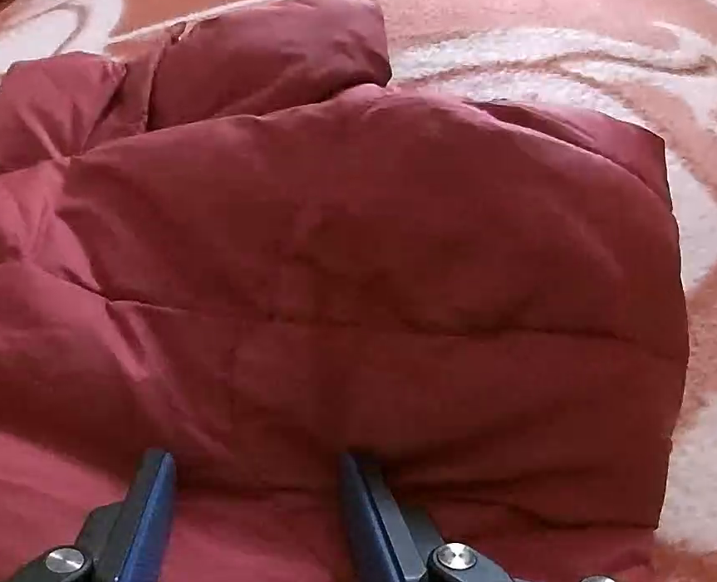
Prompt: depth of the jacket near (324, 259)
Response: 121 mm

Prompt: Along the optical axis, what's the offset from point (445, 128) to point (681, 217)?
Response: 96 mm

Prompt: how far apart point (104, 581) and point (493, 242)
Response: 102 mm

Prompt: Given point (495, 81) and point (257, 391), return the one farther from the camera.
Response: point (495, 81)

Prompt: distance from camera to point (296, 486)?
Response: 111 mm

Prompt: Determine the additional camera distance of point (493, 242) over point (104, 581).
Response: 50 mm

Prompt: What is the direct line distance between point (257, 391) and the jacket near (324, 259)?
Response: 35 mm

Prompt: Let me check the distance from point (495, 81) to point (296, 486).
Response: 271 mm

